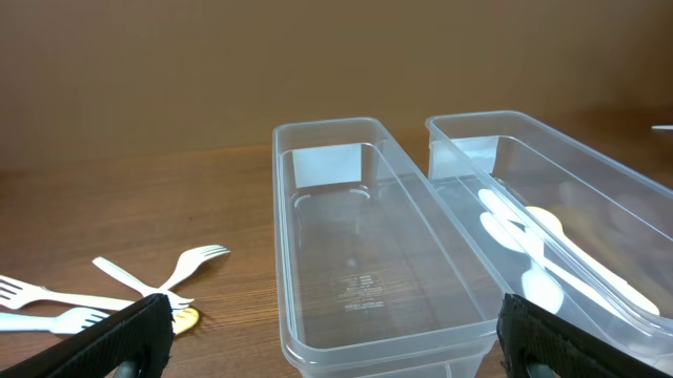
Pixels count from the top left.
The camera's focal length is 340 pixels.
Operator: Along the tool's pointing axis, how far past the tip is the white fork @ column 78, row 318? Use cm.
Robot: roughly 14.0 centimetres
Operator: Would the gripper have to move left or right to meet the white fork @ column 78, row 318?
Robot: left
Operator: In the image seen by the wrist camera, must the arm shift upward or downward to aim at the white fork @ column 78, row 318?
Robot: down
